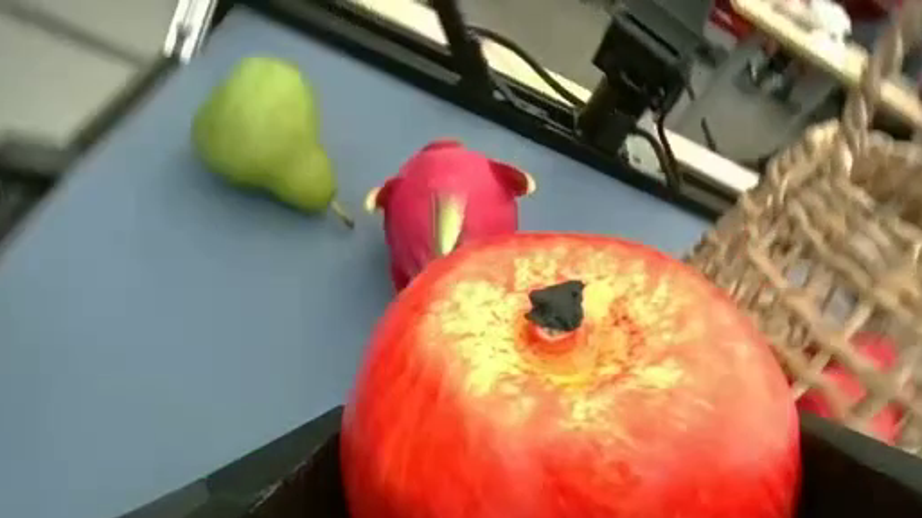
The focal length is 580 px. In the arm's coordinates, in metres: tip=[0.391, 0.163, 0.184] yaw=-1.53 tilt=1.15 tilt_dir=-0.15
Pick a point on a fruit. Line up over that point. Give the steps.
Fruit: at (574, 441)
Spot straight below the gripper: (558, 425)
Offset right in the picture ≈ -0.015 m (measured parallel to the ground, though from here the point appears right of the landing spot)
Offset up in the picture ≈ -0.023 m
Picture right, in the arm's axes = (cos(yaw), sin(yaw)) = (cos(-1.53), sin(-1.53)) = (0.041, -0.999)
Picture up, in the arm's axes = (-sin(yaw), cos(yaw)) = (0.999, 0.041)
Move = offset right * picture right + offset up * picture up = -0.015 * (0.041, -0.999) + (-0.023) * (0.999, 0.041) = (-0.024, 0.014) m
New position = tip + move = (0.391, 0.163) + (-0.024, 0.014) = (0.367, 0.177) m
Length of the move = sqrt((-0.024)^2 + 0.014^2) = 0.028 m
Already lined up (within 0.02 m)? 0.028 >= 0.02, so no
